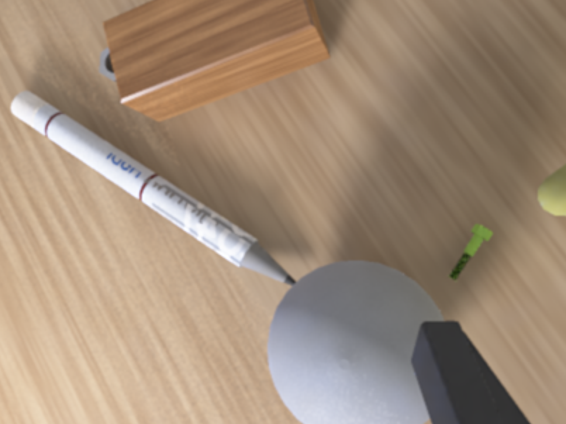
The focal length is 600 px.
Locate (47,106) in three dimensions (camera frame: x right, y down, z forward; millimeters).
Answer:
(-88, -40, 218)

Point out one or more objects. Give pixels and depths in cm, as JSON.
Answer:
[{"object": "pen", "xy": [148, 188], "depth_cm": 20.3}, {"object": "block", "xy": [216, 35], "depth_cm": 18.0}, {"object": "ball", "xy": [351, 351], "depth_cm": 14.5}, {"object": "bolt", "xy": [470, 248], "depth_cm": 18.4}]

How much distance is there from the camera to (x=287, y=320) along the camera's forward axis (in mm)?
157

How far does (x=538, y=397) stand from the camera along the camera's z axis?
18.1cm

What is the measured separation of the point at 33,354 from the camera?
0.221 m

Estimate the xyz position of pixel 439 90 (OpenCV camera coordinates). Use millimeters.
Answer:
(48, -38, 193)

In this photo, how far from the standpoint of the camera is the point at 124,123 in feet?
0.717

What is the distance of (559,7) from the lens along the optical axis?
187 millimetres

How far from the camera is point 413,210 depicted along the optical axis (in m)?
0.192

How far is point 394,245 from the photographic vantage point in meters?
0.193

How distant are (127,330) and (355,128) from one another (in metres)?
0.106

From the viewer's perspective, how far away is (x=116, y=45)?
0.188 metres
